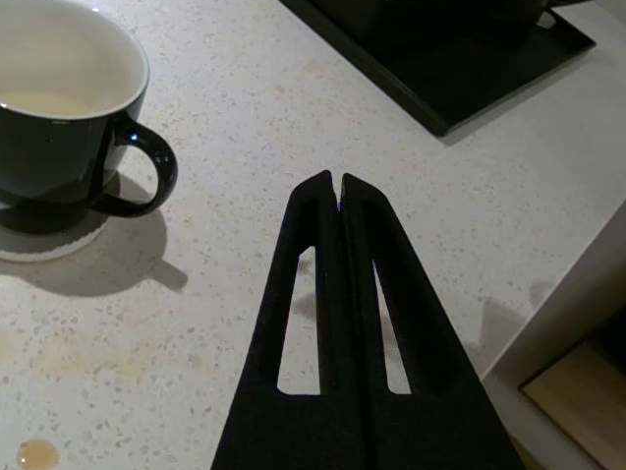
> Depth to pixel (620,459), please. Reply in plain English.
In camera coordinates, pixel (620,459) has a depth of 146.9 cm.
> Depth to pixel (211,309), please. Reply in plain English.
In camera coordinates, pixel (211,309) has a depth of 35.4 cm.
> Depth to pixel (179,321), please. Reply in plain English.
In camera coordinates, pixel (179,321) has a depth of 34.2 cm.
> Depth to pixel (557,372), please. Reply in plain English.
In camera coordinates, pixel (557,372) has a depth of 154.5 cm.
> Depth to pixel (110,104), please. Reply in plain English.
In camera coordinates, pixel (110,104) has a depth of 32.8 cm.
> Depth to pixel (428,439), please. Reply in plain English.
In camera coordinates, pixel (428,439) has a depth of 7.6 cm.
